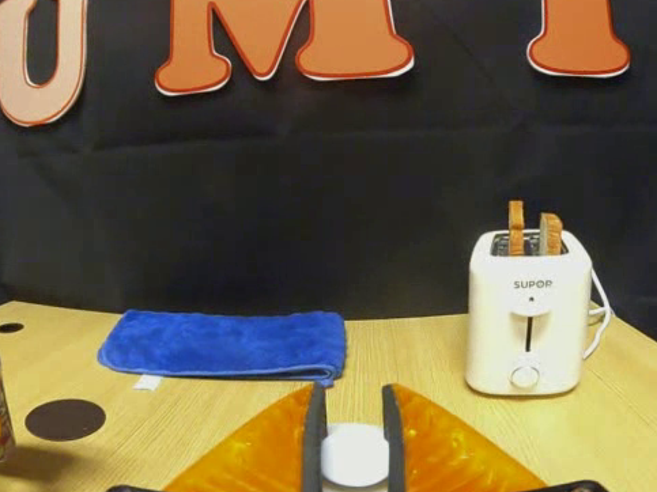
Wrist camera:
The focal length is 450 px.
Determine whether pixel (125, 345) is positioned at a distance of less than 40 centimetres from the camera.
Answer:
no
